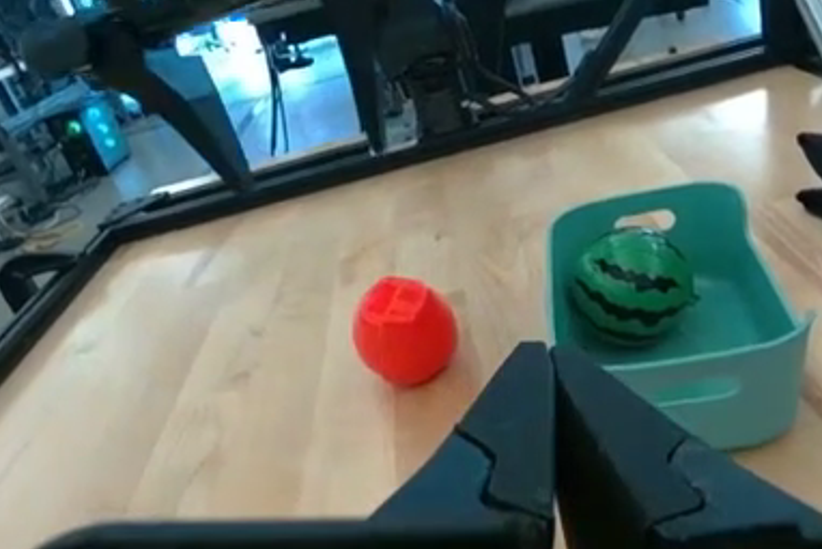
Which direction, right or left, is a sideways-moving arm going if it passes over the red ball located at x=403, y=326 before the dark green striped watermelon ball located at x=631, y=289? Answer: right
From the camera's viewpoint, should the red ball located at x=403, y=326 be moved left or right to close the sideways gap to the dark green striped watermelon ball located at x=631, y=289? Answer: right
